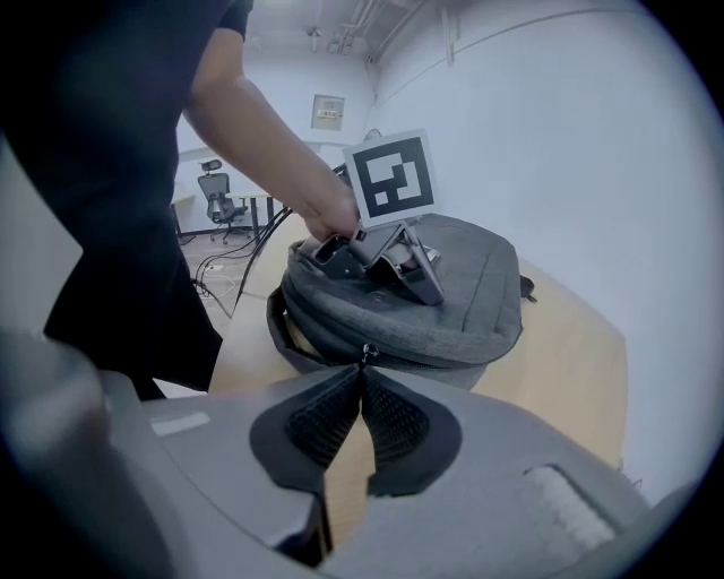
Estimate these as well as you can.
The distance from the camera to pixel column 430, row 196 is 0.12 m.
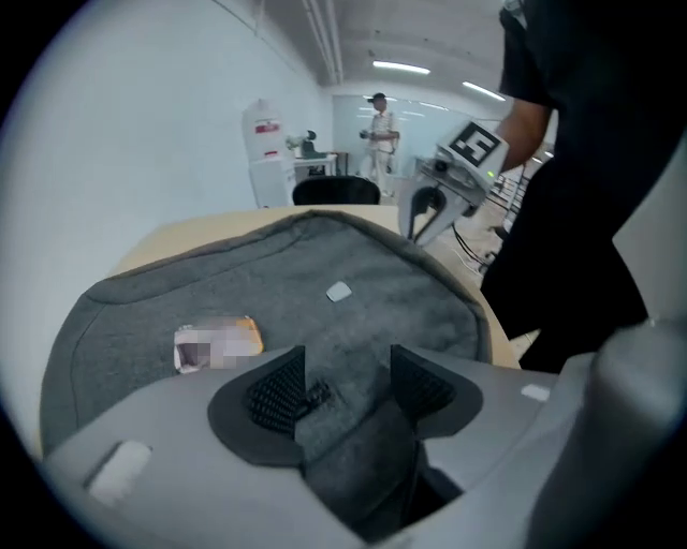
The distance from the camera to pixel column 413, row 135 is 2.91 m.
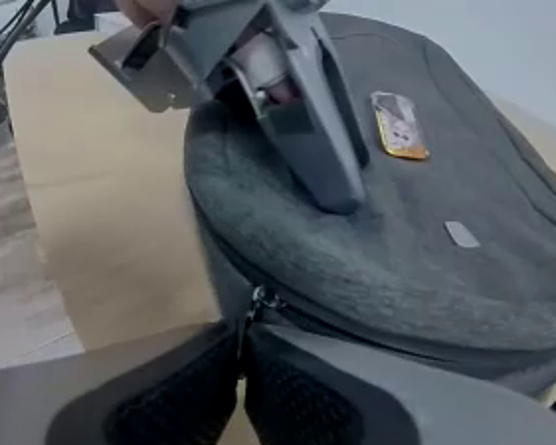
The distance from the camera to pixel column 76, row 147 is 0.21 m.
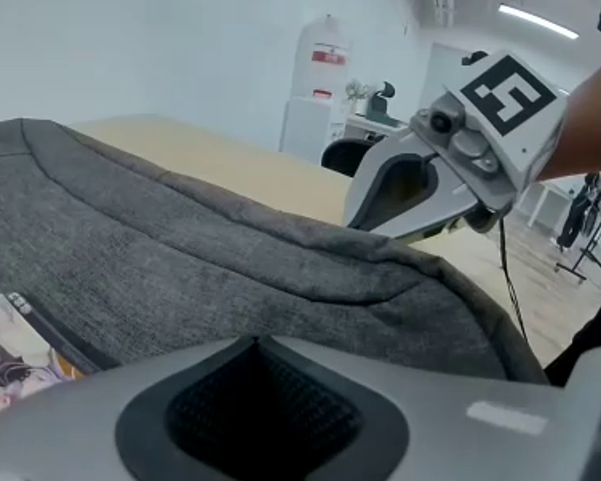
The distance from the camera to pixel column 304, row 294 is 0.14 m.
